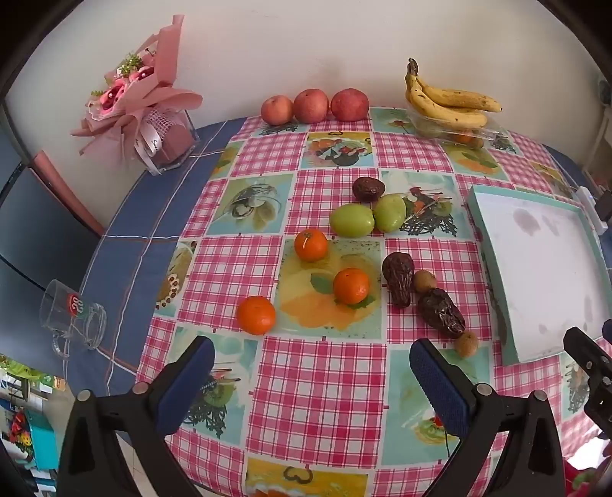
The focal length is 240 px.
The tangerine at x=256, y=314 measures 3.8 cm across.
The pink bouquet appears at a camera distance of 23.9 cm.
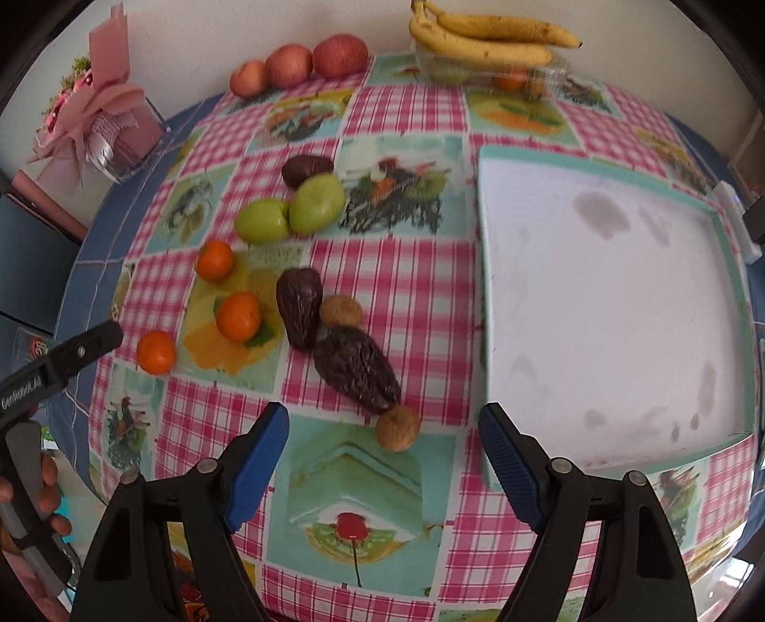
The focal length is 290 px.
The small brown fruit at x=397, y=428 measures 2.4 cm across.
The small brown fruit at x=397, y=428 appears at a camera distance of 15.3 cm.
